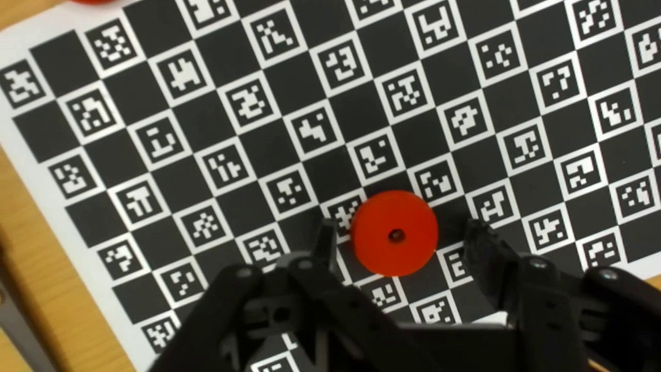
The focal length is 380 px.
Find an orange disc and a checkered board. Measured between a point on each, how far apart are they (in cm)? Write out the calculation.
Orange disc: at (393, 225), depth ~ 15.6 cm
Checkered board: at (212, 119), depth ~ 15.3 cm
Gap in the image plane ~ 8.5 cm
Depth gap = 15.6 - 15.3 = 0.3 cm
Total distance = sqrt(gap in the image plane**2 + depth gap**2) = sqrt(8.5**2 + 0.3**2) = 8.5 cm
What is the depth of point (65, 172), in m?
0.156
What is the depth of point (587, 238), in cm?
17.0
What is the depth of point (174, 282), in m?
0.168
